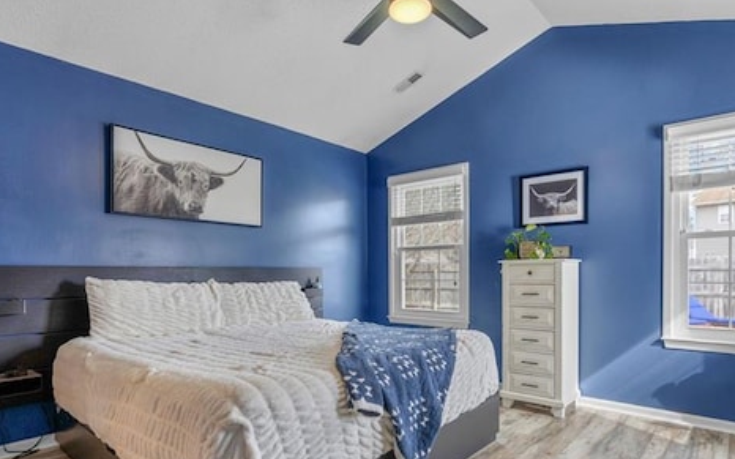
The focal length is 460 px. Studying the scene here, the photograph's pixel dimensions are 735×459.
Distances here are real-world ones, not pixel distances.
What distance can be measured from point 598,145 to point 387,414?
297 centimetres

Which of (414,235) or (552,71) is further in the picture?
(414,235)

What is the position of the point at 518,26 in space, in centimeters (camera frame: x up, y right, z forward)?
(168, 125, 396)

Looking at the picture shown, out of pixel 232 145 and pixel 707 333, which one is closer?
pixel 707 333

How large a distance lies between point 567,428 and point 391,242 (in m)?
2.58

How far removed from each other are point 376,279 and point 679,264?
2.90 m

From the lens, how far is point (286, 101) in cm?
416

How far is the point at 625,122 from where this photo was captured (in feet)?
12.1

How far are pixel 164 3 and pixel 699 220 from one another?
13.0ft

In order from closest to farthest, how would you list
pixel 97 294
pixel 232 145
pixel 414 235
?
pixel 97 294
pixel 232 145
pixel 414 235

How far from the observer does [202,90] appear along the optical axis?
373 centimetres

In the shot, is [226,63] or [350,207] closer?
[226,63]

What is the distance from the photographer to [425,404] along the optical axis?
2.17 metres

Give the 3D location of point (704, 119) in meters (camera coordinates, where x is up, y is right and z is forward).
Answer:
(0.77, 2.38, 3.32)

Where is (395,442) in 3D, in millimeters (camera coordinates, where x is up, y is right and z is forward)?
(-958, 123, 1986)

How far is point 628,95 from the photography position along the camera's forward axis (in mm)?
3677

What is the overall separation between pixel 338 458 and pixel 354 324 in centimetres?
179

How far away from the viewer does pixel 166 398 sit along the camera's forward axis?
5.52 feet

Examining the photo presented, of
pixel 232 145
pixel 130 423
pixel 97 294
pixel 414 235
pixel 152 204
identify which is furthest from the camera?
pixel 414 235

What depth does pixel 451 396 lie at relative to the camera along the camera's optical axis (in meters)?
2.44

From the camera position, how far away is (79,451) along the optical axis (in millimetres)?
2481

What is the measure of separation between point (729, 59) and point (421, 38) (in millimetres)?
2168

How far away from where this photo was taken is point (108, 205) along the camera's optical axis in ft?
10.7
